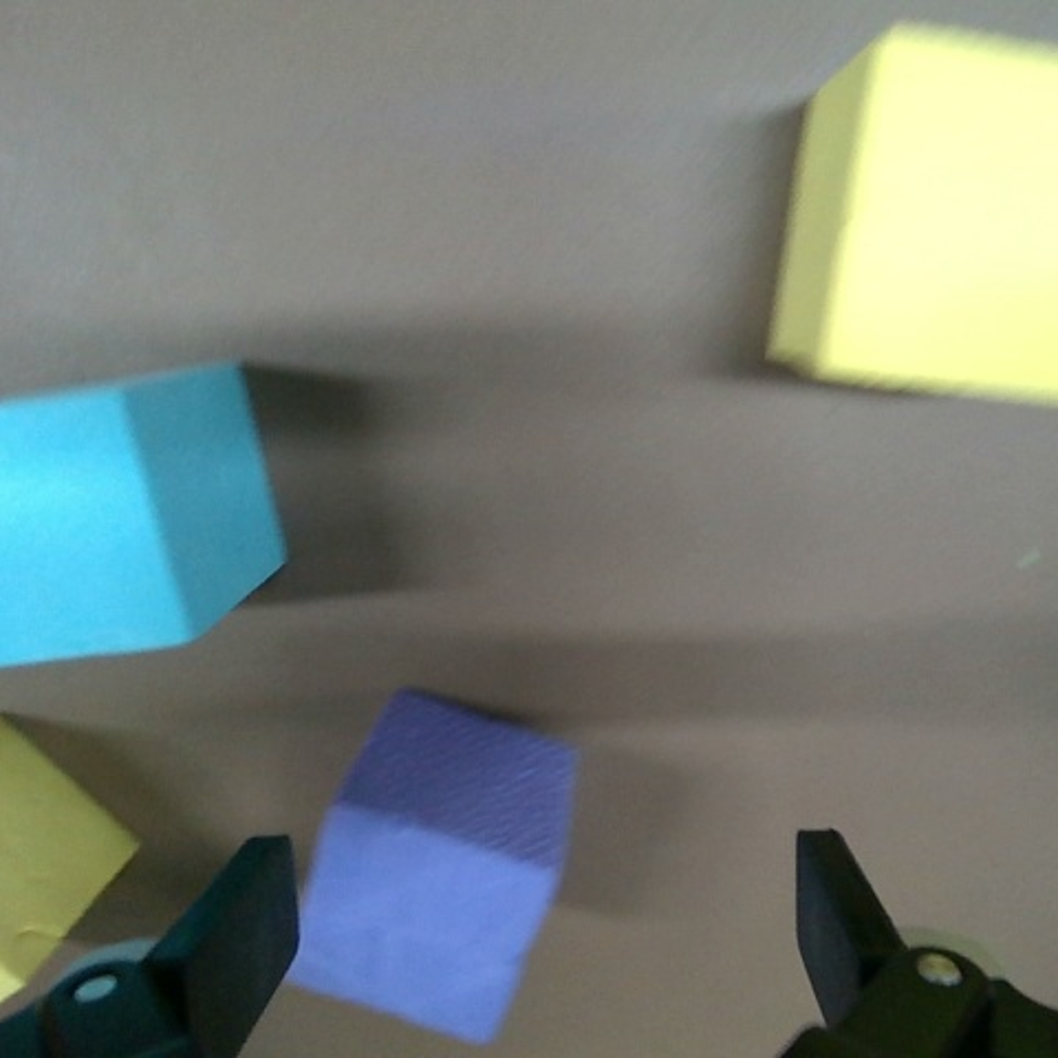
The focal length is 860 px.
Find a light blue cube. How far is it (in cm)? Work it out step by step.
Pixel: (98, 519)
Edge pixels: (64, 390), (108, 653)
Span in pixels = √((108 − 64)² + (653 − 390)²) = 267 px
Actual span ≈ 6.0 cm
Depth = focal length × actual span / span in pixels = 860 × 6.0 / 267 = 19.3 cm
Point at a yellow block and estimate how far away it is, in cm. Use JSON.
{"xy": [5, 843], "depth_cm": 24.6}
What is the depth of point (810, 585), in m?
0.24
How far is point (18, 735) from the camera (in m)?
0.27
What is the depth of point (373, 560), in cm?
24.8
